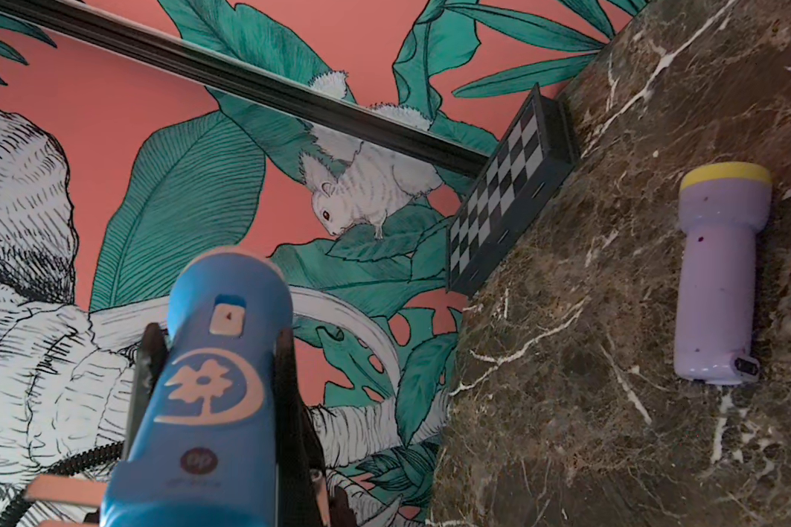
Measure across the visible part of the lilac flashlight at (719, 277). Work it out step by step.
Actual span: about 12.2 cm
Edges: (712, 383), (727, 162)
Apparent span = sqrt((727 - 712)^2 + (383 - 162)^2) = 222 px
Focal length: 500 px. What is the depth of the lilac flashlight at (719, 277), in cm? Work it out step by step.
Depth = focal length * actual span / apparent span = 500 * 12.2 / 222 = 27.5 cm
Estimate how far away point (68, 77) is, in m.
0.753
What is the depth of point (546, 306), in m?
0.518
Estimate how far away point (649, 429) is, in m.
0.348
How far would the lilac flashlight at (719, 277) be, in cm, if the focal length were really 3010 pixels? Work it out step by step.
Depth = focal length * actual span / apparent span = 3010 * 12.2 / 222 = 165.4 cm
